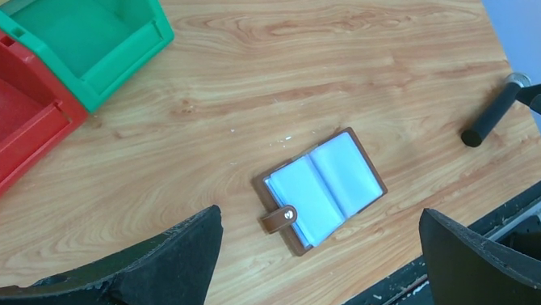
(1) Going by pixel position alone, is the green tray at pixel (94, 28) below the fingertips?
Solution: No
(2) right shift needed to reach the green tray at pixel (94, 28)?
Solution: No
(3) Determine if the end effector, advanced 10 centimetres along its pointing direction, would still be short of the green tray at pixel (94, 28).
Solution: Yes
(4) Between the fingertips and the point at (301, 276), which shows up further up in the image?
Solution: The fingertips
